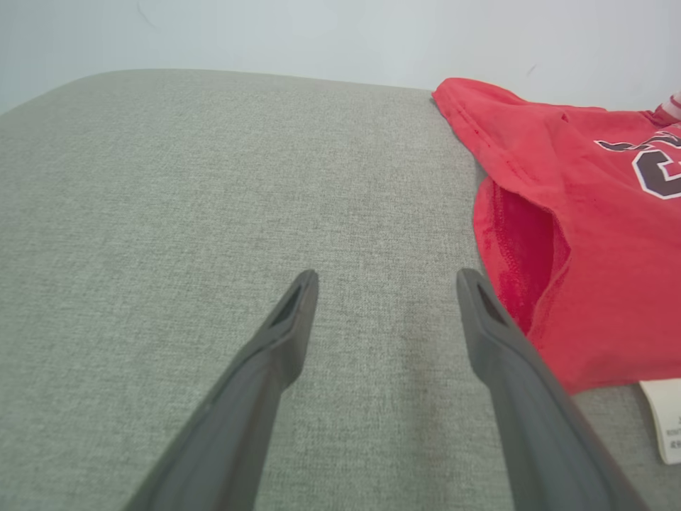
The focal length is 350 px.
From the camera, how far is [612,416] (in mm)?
123

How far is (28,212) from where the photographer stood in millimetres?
205

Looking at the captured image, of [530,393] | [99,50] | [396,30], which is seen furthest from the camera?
[99,50]

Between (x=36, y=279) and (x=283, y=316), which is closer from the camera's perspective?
(x=283, y=316)

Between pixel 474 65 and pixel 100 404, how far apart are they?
613 mm

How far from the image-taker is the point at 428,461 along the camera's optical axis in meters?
0.118

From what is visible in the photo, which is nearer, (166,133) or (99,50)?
(166,133)

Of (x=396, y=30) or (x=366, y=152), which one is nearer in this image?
(x=366, y=152)

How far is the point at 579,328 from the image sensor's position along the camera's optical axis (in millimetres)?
142

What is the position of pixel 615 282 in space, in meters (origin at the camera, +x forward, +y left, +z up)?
(0.160, -0.143, -0.014)

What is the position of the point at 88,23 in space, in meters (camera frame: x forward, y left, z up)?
(0.538, 0.368, 0.340)

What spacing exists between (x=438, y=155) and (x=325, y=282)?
13.9 centimetres

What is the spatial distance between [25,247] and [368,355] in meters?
0.181

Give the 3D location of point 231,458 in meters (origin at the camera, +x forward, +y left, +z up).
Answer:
(0.061, 0.019, -0.036)

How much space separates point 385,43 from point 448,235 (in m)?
0.462

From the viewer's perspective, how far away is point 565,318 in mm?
147

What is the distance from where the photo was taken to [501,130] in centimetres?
22.7

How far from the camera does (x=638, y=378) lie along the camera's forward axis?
12.8 cm

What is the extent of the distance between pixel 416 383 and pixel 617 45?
0.648 metres

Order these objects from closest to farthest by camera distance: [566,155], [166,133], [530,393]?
[530,393] < [566,155] < [166,133]

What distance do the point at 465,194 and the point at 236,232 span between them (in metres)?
0.137

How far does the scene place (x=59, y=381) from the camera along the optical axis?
0.458ft

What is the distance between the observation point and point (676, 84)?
1.620 feet
